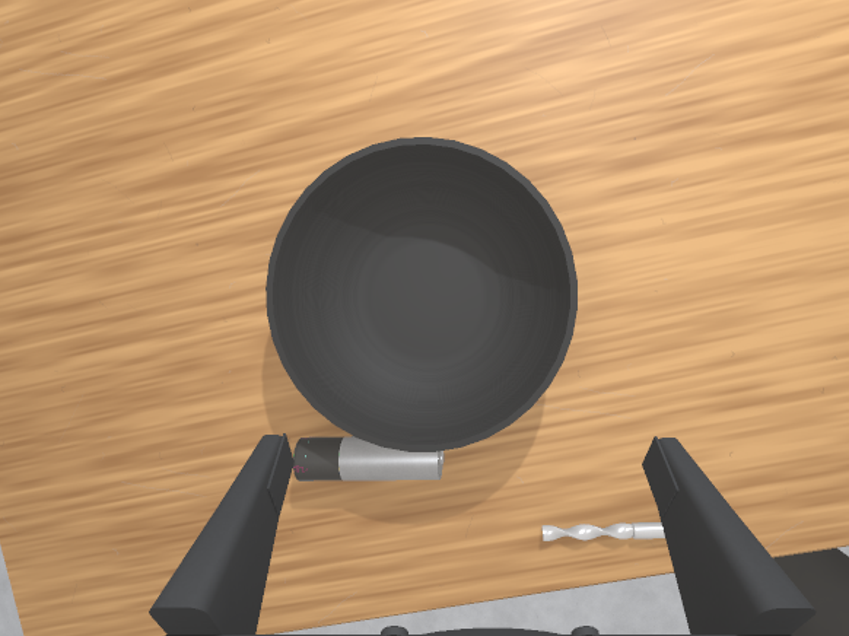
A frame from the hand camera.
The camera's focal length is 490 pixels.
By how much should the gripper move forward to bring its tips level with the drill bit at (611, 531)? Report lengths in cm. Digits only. 3.2
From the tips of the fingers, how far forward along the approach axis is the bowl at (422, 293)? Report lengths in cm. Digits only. 10.8
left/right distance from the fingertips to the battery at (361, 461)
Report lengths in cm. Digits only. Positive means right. -4.7
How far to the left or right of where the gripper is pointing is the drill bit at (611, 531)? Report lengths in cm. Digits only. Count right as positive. 7.3
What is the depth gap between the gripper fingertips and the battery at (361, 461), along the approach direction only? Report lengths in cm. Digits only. 5.0
